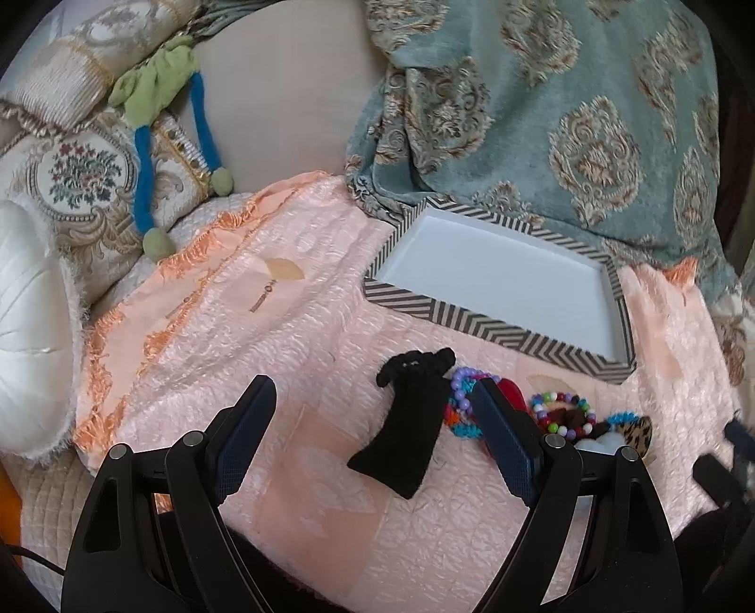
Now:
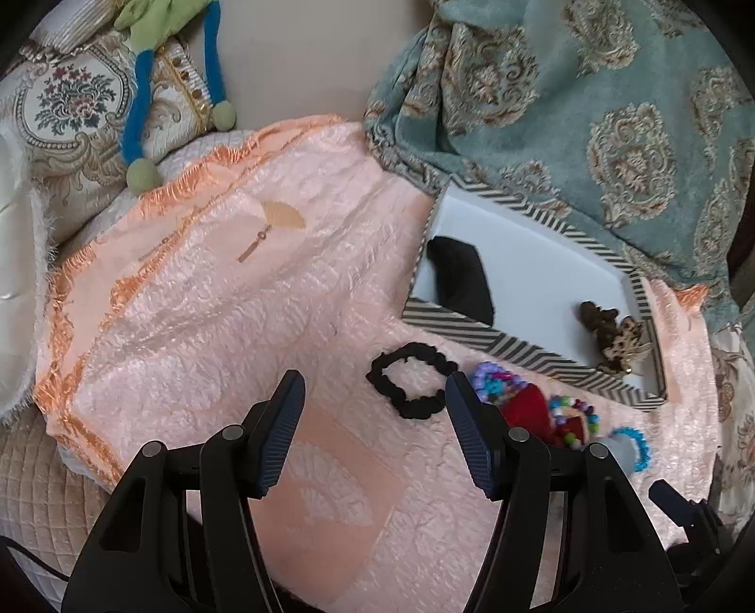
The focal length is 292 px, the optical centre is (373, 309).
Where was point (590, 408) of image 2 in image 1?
[575, 398]
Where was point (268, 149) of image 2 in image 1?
[265, 211]
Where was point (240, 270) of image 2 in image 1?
[253, 318]
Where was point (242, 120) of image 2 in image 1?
[239, 184]
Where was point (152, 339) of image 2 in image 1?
[185, 378]
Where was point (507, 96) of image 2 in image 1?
[466, 126]
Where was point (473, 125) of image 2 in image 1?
[441, 161]
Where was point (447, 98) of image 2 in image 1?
[413, 141]
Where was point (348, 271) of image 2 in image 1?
[339, 309]
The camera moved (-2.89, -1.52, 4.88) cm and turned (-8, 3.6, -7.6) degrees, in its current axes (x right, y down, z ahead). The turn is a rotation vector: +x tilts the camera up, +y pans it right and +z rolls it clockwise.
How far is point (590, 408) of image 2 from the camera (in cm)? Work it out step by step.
Match in image 1: (575, 398)
Lens distortion: too large to triangulate
Estimated depth ≈ 20.7 cm
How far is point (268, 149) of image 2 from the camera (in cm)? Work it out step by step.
Match in image 1: (265, 211)
Lens distortion: too large to triangulate
Estimated depth ≈ 39.6 cm
